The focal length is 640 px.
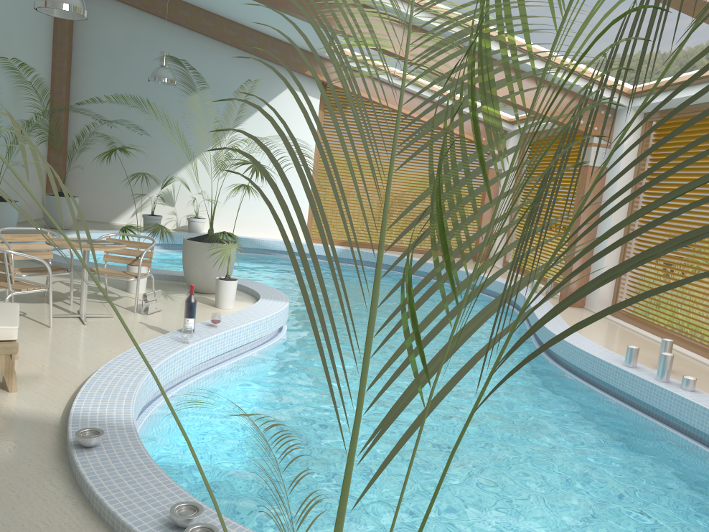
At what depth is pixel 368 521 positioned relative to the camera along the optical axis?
3.50 metres

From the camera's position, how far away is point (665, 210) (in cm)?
893

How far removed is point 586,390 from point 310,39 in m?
9.05

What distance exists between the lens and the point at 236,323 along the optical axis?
619 centimetres

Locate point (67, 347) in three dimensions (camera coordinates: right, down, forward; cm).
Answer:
(-232, 65, 511)

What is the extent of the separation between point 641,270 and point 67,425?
8.30 meters

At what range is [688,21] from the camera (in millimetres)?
16499

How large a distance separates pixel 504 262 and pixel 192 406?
10.8 metres

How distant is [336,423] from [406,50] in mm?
4051

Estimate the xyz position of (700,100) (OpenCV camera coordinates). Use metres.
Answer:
(4.27, -2.04, 7.90)

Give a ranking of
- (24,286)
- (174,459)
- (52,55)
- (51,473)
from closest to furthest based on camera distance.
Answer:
(51,473), (174,459), (24,286), (52,55)

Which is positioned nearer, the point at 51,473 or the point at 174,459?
the point at 51,473

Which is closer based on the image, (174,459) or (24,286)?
(174,459)

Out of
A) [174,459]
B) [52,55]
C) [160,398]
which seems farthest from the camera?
[52,55]

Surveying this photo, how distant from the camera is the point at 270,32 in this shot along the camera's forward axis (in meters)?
13.4

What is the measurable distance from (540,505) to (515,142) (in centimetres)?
1141

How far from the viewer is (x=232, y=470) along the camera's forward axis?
3.91 metres

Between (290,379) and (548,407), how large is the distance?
236 centimetres

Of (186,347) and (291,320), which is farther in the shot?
(291,320)

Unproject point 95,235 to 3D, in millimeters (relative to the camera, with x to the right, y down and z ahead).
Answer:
(-4774, -556, 11716)

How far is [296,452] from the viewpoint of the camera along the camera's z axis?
426 centimetres

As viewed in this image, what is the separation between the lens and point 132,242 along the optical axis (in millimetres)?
6824

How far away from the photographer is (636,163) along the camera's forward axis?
0.54 meters
